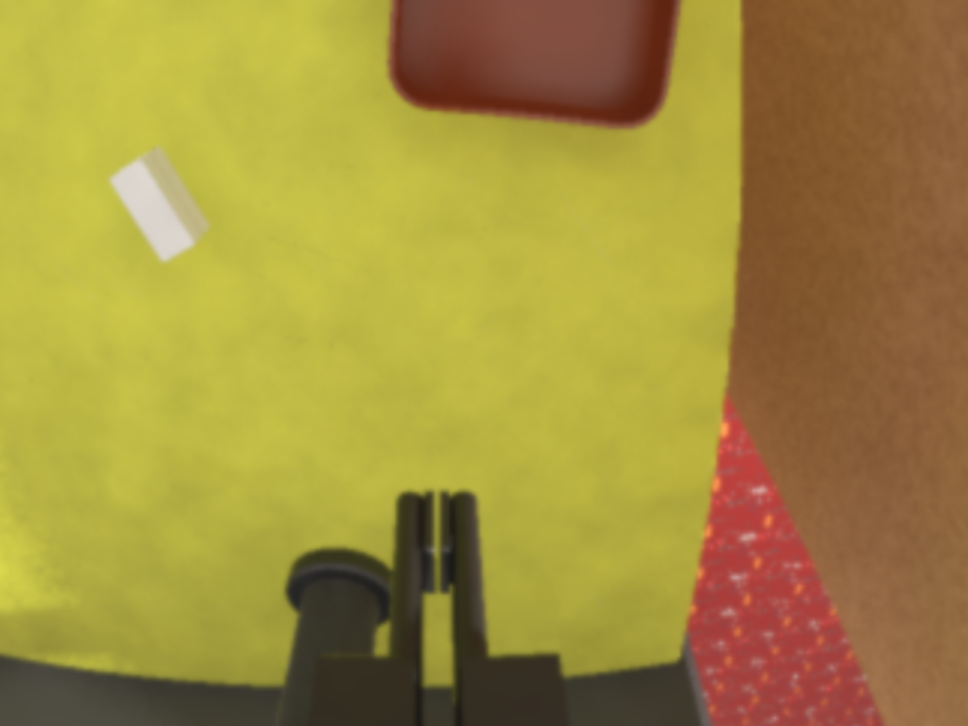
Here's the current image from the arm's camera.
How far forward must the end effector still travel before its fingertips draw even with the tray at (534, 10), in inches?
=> Roughly 10 inches.
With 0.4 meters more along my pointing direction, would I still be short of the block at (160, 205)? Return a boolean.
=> False
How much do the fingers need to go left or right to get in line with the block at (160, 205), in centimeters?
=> Left: 15 centimeters.
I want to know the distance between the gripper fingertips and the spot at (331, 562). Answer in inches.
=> Roughly 15 inches.
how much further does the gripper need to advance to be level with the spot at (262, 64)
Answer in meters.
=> Roughly 0.26 meters.
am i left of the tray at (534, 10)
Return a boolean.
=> True
